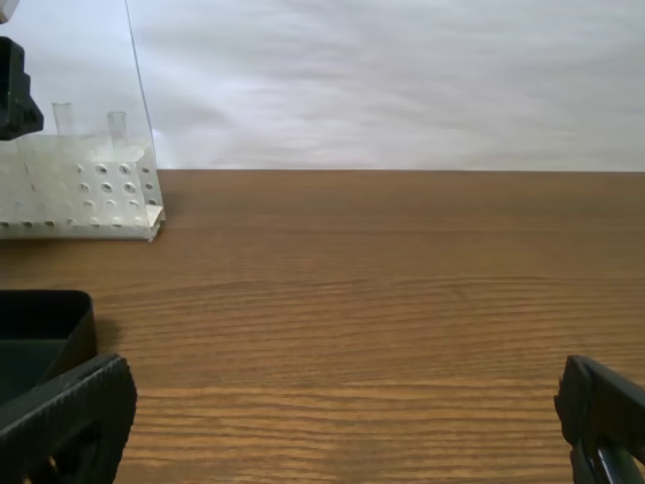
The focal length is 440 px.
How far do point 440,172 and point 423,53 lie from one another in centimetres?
16.4

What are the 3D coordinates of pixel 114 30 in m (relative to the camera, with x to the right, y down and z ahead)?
(-0.246, -0.252, 0.535)

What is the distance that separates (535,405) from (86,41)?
609 millimetres

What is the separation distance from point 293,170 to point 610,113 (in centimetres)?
45.9

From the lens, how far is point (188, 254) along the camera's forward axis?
0.446 m

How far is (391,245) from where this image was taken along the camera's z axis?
465 millimetres

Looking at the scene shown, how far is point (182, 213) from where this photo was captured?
0.519m

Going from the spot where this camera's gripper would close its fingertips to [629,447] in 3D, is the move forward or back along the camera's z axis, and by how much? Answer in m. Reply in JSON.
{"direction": "back", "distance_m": 0.027}

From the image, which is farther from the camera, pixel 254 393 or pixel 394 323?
pixel 394 323

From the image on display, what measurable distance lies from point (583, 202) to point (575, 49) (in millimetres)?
200

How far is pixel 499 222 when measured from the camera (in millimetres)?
508

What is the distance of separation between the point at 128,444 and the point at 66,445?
0.222 metres

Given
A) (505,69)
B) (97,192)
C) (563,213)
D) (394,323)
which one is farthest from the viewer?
(505,69)

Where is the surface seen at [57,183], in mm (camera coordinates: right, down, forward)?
(-257, -57, 439)

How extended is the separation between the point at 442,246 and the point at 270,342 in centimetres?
22.0

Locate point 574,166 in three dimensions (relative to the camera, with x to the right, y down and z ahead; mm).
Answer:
(381, -115, 641)

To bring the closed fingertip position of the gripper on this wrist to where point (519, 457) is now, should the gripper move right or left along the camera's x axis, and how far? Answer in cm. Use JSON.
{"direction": "right", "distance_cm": 11.5}

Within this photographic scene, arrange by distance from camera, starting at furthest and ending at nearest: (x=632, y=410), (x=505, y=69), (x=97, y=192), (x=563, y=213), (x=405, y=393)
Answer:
(x=505, y=69), (x=563, y=213), (x=97, y=192), (x=405, y=393), (x=632, y=410)

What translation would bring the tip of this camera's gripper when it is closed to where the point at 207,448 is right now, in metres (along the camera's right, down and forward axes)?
(-0.075, 0.095, 0.171)

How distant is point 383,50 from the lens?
55.2cm

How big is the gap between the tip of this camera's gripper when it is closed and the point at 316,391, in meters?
0.219

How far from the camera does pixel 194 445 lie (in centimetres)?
26.9

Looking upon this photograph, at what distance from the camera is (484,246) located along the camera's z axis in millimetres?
464

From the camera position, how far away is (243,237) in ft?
1.564

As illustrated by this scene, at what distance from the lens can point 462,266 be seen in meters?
0.432

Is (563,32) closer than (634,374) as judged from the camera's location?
No

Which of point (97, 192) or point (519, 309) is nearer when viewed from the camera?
point (519, 309)
